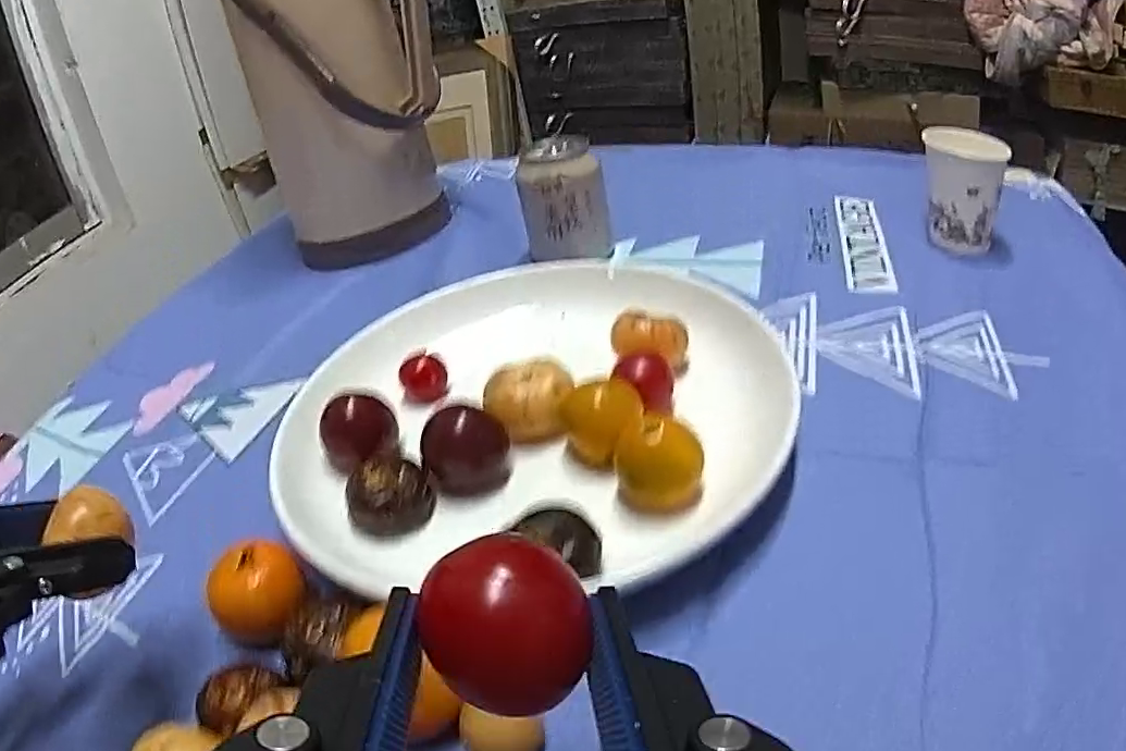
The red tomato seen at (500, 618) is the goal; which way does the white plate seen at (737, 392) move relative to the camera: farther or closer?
Closer.

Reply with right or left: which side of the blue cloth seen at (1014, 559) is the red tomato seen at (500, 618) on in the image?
Left.

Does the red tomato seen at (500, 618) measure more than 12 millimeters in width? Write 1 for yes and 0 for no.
1

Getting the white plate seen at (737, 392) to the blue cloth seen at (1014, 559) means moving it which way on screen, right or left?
Right.

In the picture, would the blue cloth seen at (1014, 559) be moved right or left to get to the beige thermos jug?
Left.

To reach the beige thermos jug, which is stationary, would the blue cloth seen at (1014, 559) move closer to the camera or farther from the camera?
Farther.

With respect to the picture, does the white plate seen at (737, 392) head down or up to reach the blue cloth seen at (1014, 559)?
Down.

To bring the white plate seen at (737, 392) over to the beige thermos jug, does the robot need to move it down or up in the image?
Up.

